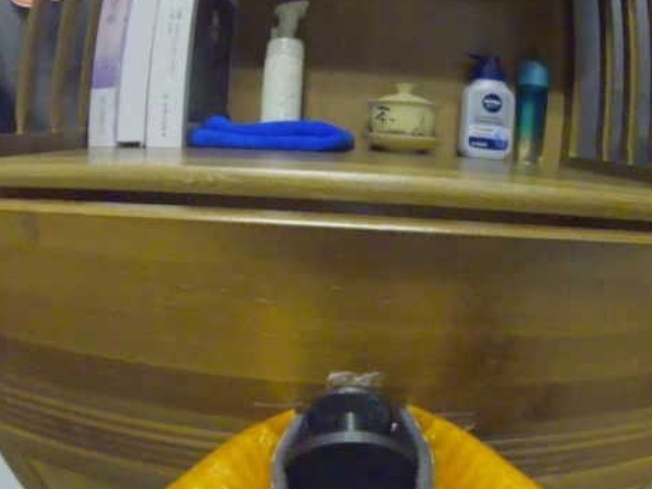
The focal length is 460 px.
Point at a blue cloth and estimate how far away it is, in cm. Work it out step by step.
Position in the image: (297, 134)
Edges: (195, 131), (354, 136)
Apparent size = √((354 - 195)² + (136 - 131)²) = 159 px
Physical size ≈ 14.8 cm
Distance = focal length × physical size / apparent size = 460 × 14.8 / 159 = 42.8 cm
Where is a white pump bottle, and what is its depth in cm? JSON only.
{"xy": [285, 50], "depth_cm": 46.0}
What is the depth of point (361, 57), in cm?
52.0
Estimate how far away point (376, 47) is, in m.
0.518
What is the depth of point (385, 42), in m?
0.517
